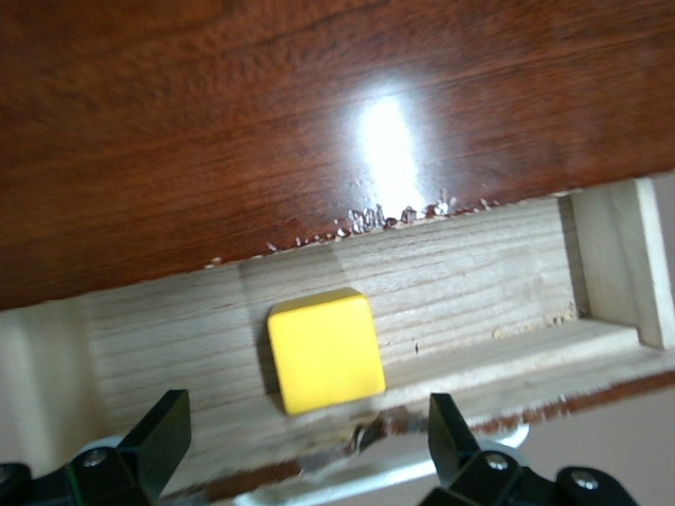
Q1. Judging from the image, how far is point (55, 90) from point (36, 309)?
Options: 22.4 cm | 48.6 cm | 10.3 cm
A1. 10.3 cm

Q2. Looking at this photo, is point (36, 309) or point (331, 279) farther from where the picture was taken?
Options: point (36, 309) | point (331, 279)
A2. point (331, 279)

Q3. Between the block at (323, 351) and point (55, 90), which is further from where the shot was taken?
Options: point (55, 90) | the block at (323, 351)
A3. the block at (323, 351)

Q4. I'm trying to figure out if point (330, 416) or point (409, 288) is closer to the camera. Which?
Options: point (409, 288) | point (330, 416)
A4. point (330, 416)

Q5. Give the depth of point (217, 109) relative to the camera.
Options: 7.9 cm | 15.2 cm | 56.7 cm | 29.4 cm
A5. 15.2 cm

Q6. What distance is point (267, 166) from the camera at?
Options: 7.2 cm | 15.4 cm
A6. 15.4 cm

Q7. need distance point (217, 109) to the block at (323, 351)
Options: 24.3 cm | 11.5 cm
A7. 11.5 cm

